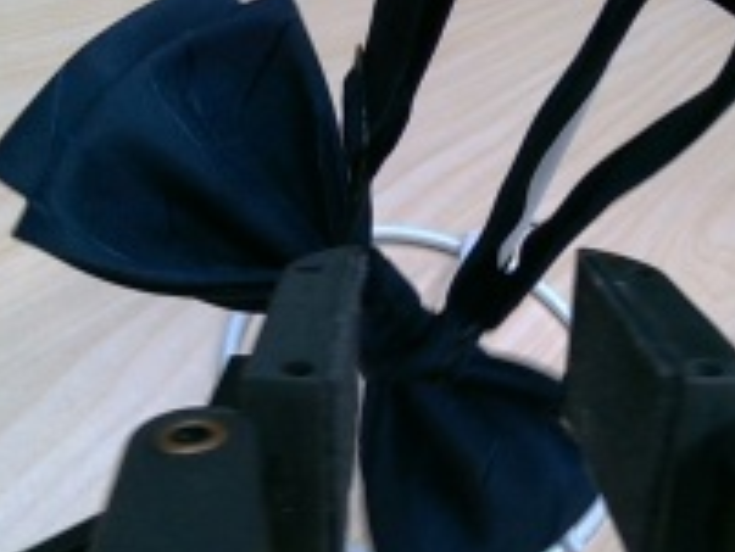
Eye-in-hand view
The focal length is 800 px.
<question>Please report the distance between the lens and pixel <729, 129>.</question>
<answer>413 mm</answer>
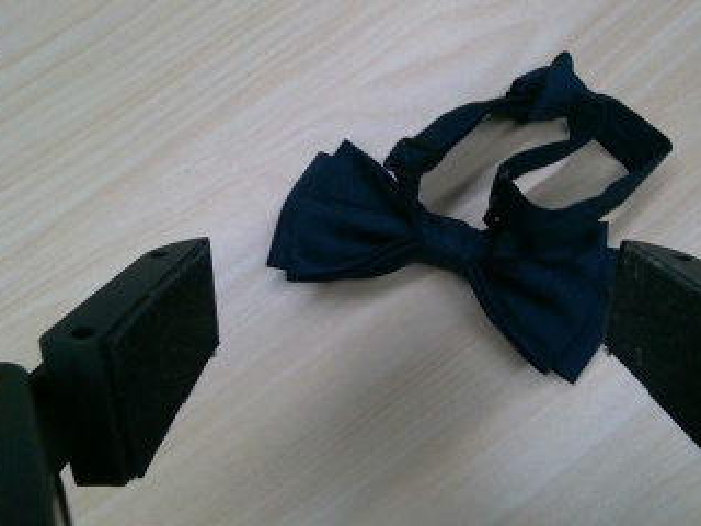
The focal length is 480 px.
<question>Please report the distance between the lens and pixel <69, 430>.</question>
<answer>69 mm</answer>
